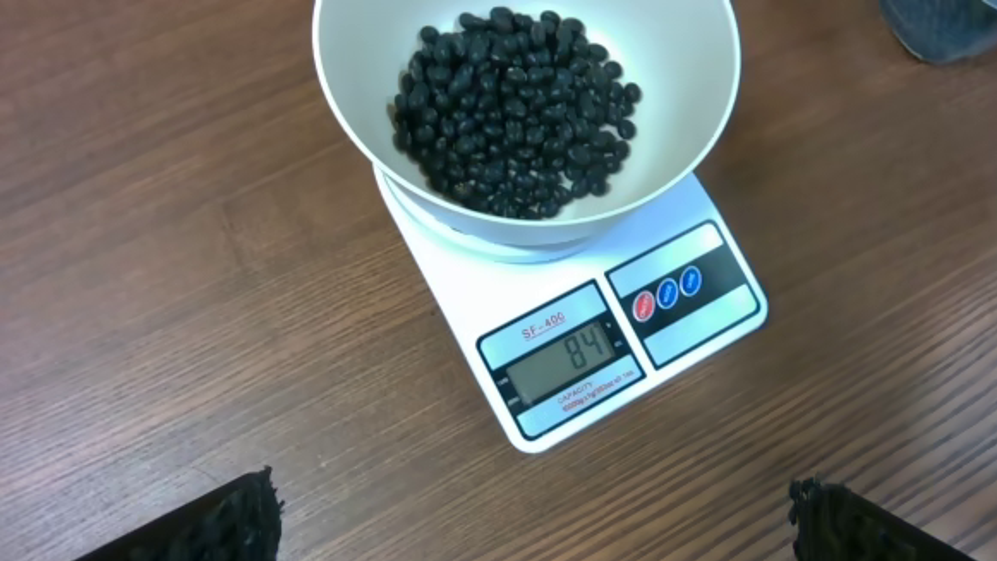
- the bowl located at x=673, y=40 offset from fingertips along pointing direction (m): 0.221
- the scale located at x=586, y=318 L/R of the gripper: right
- the scale located at x=586, y=318 offset from fingertips along pointing direction (m): 0.175
- the bowl located at x=673, y=40 lateral side relative to the gripper: right
- Cam view up-or-down from the tool axis for the bowl located at x=673, y=40: up
